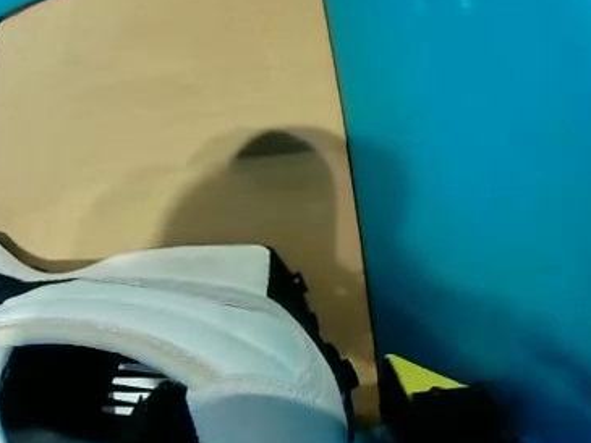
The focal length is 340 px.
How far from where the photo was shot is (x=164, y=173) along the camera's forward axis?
148 millimetres

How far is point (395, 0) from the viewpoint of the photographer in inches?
3.57

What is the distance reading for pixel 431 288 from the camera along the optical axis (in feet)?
0.333

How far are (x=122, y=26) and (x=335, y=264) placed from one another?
16.8 centimetres

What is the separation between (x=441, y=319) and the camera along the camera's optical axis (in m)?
0.097

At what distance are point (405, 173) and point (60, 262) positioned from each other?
0.530 ft

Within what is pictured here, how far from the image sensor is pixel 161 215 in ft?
0.485

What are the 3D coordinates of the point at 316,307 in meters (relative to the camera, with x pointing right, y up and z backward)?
(0.010, -0.041, -0.157)

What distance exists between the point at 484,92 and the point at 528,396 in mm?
71

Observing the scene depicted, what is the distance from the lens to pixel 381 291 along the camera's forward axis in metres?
0.144

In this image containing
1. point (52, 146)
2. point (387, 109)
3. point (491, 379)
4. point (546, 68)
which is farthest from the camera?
point (52, 146)

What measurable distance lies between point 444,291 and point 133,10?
0.196 m

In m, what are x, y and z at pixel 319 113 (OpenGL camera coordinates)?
(0.011, 0.051, -0.156)

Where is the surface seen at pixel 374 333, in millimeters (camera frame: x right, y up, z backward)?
(39, -56, -159)

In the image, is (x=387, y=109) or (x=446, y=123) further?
(x=387, y=109)

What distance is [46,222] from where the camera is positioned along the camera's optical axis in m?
0.139

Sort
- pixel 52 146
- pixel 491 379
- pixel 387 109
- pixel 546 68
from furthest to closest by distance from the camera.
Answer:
1. pixel 52 146
2. pixel 387 109
3. pixel 491 379
4. pixel 546 68

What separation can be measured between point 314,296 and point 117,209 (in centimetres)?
10.2

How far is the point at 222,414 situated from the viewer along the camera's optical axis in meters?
0.060

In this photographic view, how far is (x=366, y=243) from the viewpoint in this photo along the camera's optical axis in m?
0.152

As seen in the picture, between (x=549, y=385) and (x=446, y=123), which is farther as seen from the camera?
(x=446, y=123)

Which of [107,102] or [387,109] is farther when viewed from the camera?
[107,102]
